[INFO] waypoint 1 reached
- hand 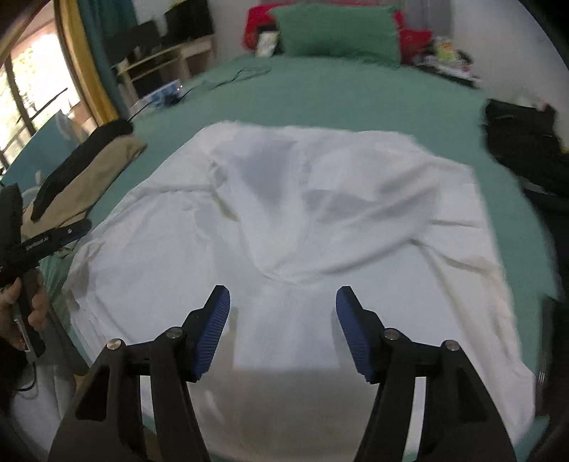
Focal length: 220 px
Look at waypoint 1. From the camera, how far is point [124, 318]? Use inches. ~6.7 in.
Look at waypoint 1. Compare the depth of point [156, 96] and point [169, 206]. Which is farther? Point [156, 96].
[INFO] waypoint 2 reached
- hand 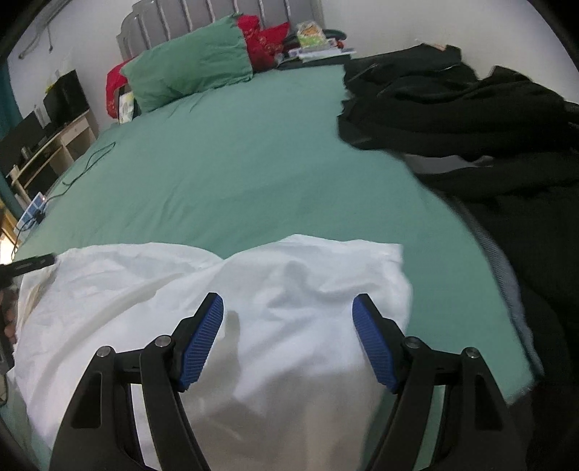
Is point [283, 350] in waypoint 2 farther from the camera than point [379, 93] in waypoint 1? No.
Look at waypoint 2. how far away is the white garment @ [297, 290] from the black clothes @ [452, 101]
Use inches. ~8.5 in.
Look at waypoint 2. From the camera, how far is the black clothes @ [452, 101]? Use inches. ~5.2 in.
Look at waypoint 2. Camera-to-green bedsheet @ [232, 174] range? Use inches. ~9.7 in.
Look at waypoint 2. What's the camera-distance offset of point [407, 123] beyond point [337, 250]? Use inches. ~1.2 in.
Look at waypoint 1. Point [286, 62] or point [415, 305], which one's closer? Point [415, 305].
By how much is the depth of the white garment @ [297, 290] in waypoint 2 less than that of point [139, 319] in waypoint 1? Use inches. 1.3 in.
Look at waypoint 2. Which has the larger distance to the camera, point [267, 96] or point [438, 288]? Point [267, 96].
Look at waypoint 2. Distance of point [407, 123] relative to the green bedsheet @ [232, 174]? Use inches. ~8.0 in.
